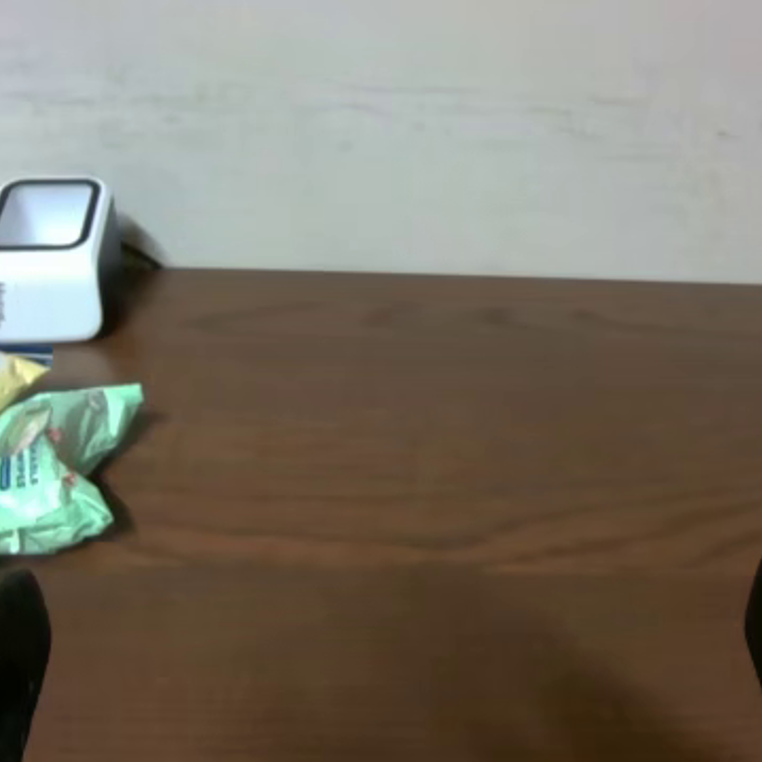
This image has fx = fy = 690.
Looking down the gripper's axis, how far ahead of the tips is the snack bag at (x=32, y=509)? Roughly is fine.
18 centimetres

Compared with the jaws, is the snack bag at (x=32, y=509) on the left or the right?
left

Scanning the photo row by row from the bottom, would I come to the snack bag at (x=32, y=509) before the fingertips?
no

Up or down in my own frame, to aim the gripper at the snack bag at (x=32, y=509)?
down

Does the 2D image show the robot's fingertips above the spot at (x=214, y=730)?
yes

